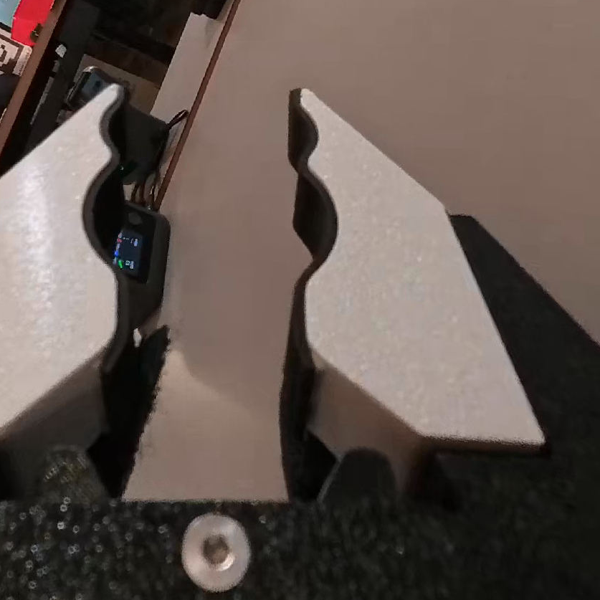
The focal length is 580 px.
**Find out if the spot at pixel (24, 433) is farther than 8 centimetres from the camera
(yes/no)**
no

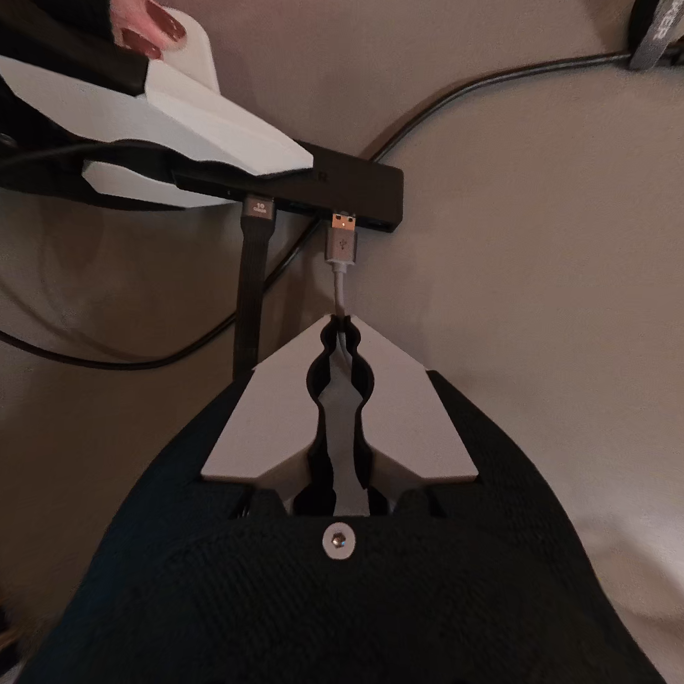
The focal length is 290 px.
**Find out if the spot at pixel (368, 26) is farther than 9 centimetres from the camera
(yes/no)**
yes

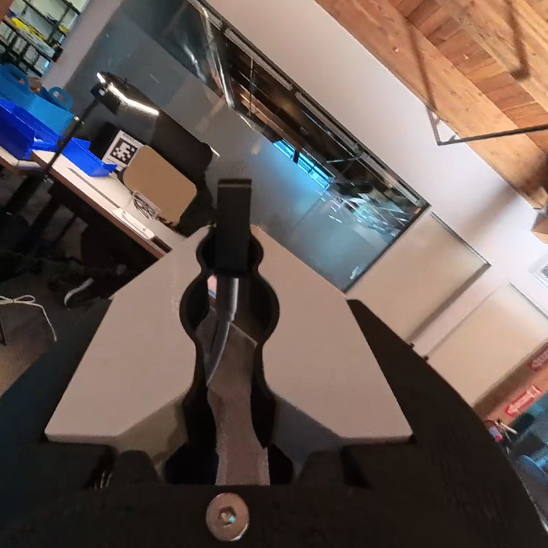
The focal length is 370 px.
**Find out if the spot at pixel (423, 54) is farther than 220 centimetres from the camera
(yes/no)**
yes

